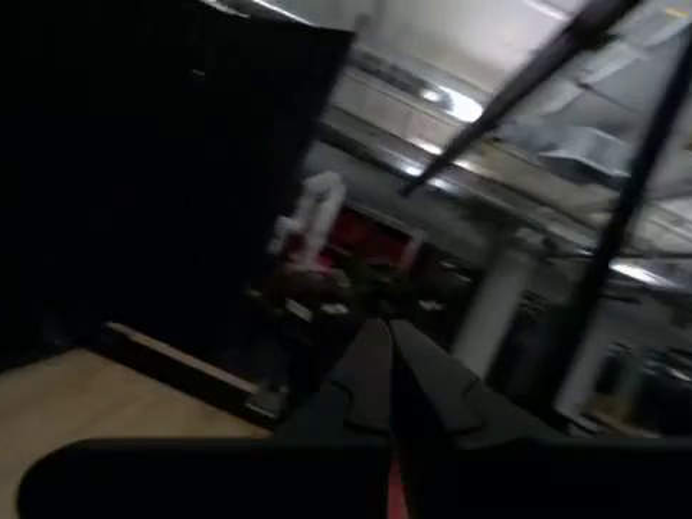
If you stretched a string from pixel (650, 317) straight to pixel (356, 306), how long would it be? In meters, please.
5.4 metres
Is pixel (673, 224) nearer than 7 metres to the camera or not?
yes
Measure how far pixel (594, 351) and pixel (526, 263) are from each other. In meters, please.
1.2 metres
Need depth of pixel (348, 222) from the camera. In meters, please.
4.9 metres
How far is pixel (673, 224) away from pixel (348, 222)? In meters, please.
3.2 metres
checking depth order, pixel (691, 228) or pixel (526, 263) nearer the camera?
pixel (691, 228)
